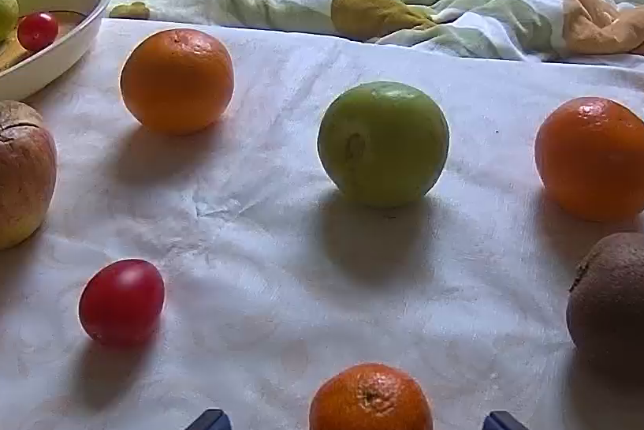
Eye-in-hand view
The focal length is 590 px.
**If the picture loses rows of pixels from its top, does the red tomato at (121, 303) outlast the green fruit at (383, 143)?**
yes

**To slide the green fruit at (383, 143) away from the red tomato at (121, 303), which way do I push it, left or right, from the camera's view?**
right

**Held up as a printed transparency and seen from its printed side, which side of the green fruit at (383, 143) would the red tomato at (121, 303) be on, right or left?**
left

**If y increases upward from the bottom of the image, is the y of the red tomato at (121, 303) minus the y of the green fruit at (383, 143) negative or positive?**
negative

